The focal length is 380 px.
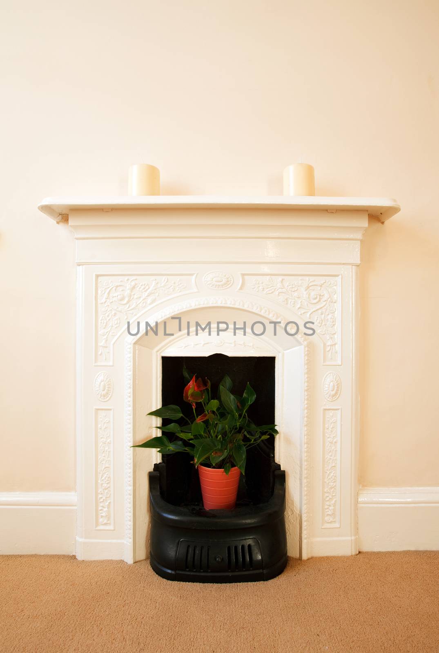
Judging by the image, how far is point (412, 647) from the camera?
1107 mm

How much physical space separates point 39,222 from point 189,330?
2.56 ft

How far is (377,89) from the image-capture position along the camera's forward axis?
159cm

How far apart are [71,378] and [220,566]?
94 cm

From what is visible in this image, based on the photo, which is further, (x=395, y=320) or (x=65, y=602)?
(x=395, y=320)

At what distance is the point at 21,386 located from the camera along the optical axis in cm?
160

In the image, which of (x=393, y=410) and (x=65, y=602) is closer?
(x=65, y=602)

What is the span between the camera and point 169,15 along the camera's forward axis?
1.57 m

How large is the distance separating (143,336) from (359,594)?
1.21m

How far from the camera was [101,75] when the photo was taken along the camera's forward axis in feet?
5.16

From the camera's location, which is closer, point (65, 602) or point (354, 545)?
point (65, 602)

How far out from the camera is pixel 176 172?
1574 mm

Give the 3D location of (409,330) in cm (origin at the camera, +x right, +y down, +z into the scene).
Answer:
(81, 2, 161)

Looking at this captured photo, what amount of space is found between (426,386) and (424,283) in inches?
17.4

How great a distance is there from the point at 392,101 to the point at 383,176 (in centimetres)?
32

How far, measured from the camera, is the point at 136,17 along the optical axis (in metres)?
1.56

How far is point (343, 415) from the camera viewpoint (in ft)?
5.04

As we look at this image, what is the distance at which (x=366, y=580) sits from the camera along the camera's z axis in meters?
1.39

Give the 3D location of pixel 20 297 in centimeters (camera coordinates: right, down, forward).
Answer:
(-84, -12, 158)

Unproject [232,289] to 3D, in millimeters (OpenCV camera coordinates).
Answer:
(54, -147, 1510)

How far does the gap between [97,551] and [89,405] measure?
590 millimetres
